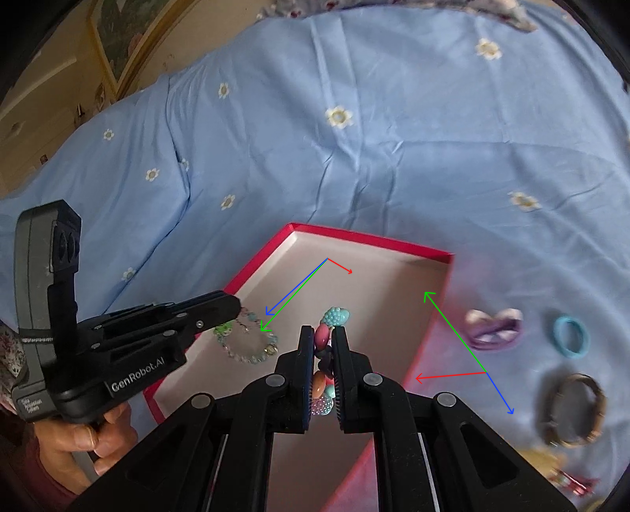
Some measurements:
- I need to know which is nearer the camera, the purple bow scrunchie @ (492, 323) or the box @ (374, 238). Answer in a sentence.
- Comparing the purple bow scrunchie @ (492, 323) with the box @ (374, 238), the nearer to the camera is the purple bow scrunchie.
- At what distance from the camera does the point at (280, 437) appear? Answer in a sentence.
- Looking through the camera, the point at (280, 437) is about 6.2 inches away.
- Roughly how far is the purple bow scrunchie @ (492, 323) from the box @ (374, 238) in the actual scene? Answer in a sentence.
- Between the purple bow scrunchie @ (492, 323) and the box @ (374, 238), the distance is 5.8 inches.
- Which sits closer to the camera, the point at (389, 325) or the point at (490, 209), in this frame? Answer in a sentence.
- Comparing the point at (389, 325) and the point at (490, 209), the smaller distance from the camera belongs to the point at (389, 325).
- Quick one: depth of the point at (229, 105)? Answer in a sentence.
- From the viewpoint of this photo, the point at (229, 105) is 17.8 inches away.
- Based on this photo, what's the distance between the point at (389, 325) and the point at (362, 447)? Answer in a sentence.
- Measured point to point, the point at (389, 325) and the point at (362, 447) are 4.2 inches apart.
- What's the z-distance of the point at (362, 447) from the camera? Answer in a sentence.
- In camera coordinates, the point at (362, 447) has a depth of 5.3 inches.
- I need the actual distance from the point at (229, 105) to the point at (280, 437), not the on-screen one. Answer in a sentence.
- The distance separating the point at (229, 105) and the point at (280, 437) is roughly 24.8 inches.
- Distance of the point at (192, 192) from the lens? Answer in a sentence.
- The point at (192, 192) appears at a camera distance of 25.3 inches.
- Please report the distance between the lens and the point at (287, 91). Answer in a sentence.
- In camera coordinates, the point at (287, 91) has a depth of 14.5 inches.
